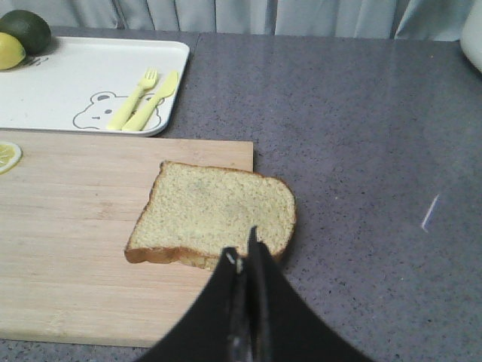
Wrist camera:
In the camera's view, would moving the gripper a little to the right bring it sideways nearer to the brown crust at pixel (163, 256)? No.
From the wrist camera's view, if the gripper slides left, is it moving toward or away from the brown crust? Toward.
